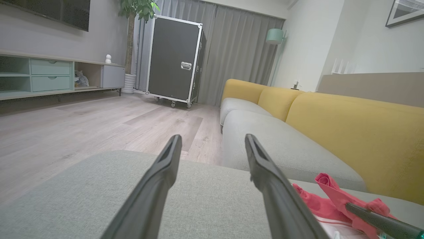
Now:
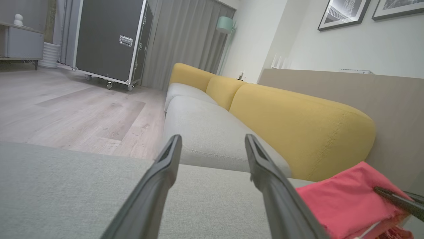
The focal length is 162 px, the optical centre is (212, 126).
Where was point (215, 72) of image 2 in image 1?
[266, 83]
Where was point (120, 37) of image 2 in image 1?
[181, 63]
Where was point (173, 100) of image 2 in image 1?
[229, 115]
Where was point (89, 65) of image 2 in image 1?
[158, 89]
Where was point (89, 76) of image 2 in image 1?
[157, 98]
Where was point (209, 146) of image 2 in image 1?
[274, 157]
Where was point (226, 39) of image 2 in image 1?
[276, 50]
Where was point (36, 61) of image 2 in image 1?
[120, 89]
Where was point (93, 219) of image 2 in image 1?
[207, 205]
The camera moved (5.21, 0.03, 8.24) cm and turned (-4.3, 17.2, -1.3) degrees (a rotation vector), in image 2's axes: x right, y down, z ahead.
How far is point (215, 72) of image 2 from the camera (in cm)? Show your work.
Match in image 1: (266, 83)
Lens distortion: small
Without the rotation = (266, 83) rotated by (4.3, -17.2, 1.3) degrees = (217, 73)
Shift in x = 217 - 215 = 2 px, too small to triangulate
Depth by eye ≈ 366.9 cm
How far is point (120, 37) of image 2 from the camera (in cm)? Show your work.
Match in image 1: (181, 63)
Lens distortion: small
Without the rotation = (181, 63) rotated by (4.3, -17.2, 1.3) degrees = (125, 39)
Shift in x = 125 - 120 = 5 px, too small to triangulate
Depth by eye ≈ 206.0 cm
